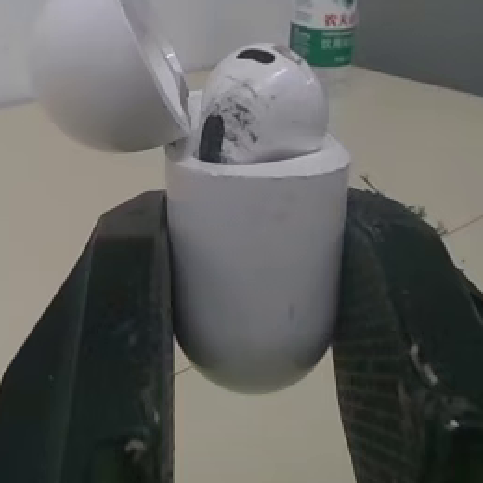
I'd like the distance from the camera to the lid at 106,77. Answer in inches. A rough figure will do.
about 3 inches

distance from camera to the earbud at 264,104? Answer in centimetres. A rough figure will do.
about 8 centimetres

